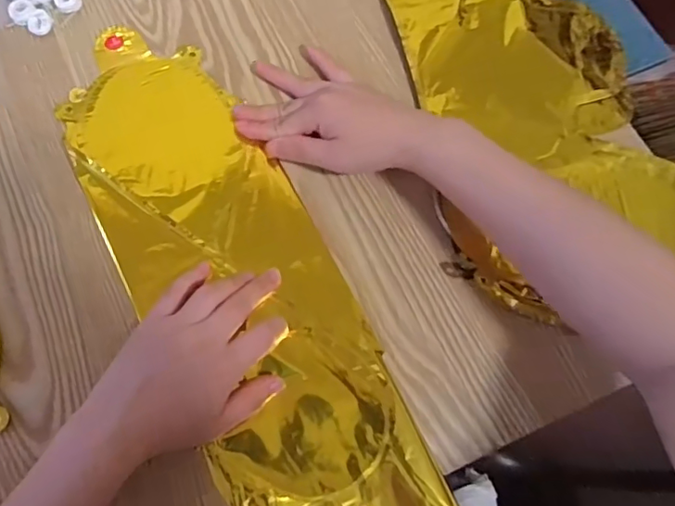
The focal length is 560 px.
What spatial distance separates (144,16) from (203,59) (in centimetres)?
6.6

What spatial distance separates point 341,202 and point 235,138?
96mm

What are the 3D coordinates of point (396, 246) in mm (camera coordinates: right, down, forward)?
(40, -6, 429)

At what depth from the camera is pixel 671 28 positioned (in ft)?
7.767

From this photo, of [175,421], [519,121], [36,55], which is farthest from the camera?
[519,121]

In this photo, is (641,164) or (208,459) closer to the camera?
(208,459)

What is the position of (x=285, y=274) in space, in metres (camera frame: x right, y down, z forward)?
(-0.040, 0.015, 0.399)

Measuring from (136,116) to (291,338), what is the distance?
0.678 feet

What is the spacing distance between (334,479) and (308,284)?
5.00 inches

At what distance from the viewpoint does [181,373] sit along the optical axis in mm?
326

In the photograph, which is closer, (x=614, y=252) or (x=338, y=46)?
(x=614, y=252)

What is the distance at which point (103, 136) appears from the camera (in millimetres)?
395

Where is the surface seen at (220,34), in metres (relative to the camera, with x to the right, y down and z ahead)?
(-0.099, -0.183, 0.447)

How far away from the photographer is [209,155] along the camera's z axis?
414 millimetres

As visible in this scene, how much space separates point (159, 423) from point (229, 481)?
0.071 m

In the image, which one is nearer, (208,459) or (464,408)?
(208,459)

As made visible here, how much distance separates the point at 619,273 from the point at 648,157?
184 millimetres

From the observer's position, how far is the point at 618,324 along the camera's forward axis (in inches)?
13.49

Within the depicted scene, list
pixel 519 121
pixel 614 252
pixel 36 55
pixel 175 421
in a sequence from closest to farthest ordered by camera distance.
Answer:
pixel 175 421, pixel 614 252, pixel 36 55, pixel 519 121

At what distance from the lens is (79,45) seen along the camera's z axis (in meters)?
0.417

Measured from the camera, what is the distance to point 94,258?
374 mm

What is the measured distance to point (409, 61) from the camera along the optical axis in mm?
469

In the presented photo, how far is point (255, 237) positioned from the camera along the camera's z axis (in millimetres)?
404
